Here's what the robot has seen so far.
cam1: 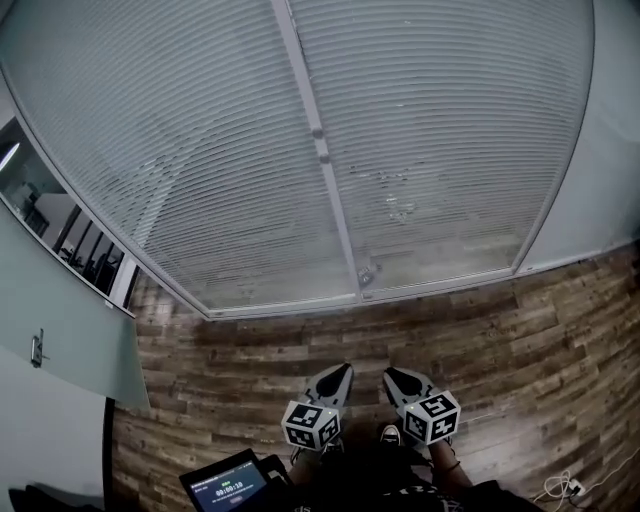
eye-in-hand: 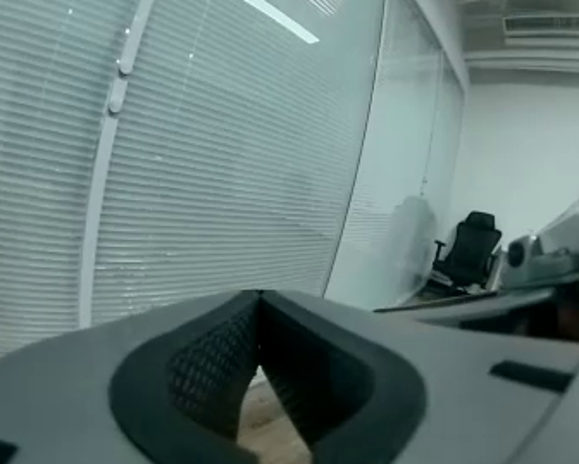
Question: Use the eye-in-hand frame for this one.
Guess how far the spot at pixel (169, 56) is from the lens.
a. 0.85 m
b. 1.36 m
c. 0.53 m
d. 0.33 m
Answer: c

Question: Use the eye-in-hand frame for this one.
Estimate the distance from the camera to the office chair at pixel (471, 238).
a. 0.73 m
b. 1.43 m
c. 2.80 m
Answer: c

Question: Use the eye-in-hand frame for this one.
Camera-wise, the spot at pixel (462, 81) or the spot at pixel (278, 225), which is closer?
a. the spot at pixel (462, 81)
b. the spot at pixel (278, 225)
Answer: b

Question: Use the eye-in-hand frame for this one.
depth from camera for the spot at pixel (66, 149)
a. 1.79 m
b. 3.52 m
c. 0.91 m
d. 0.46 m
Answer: d

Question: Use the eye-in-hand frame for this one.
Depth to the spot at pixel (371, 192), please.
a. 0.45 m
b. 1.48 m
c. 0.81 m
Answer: b

